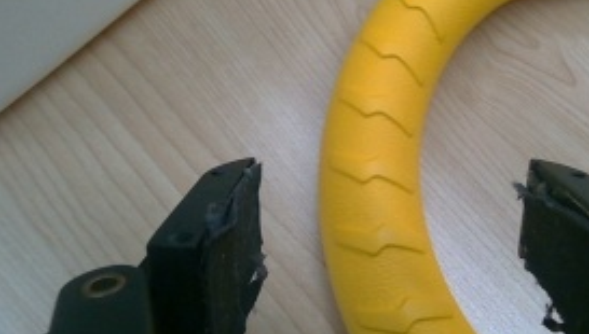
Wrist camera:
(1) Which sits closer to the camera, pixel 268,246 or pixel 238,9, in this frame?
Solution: pixel 268,246
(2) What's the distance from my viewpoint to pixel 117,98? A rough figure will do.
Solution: 23 cm
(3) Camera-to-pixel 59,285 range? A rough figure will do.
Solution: 20 cm
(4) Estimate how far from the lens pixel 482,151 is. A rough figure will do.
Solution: 20 cm
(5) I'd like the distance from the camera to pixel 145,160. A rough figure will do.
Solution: 22 cm
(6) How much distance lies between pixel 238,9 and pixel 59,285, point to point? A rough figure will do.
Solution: 15 cm
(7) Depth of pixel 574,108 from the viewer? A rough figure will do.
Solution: 21 cm
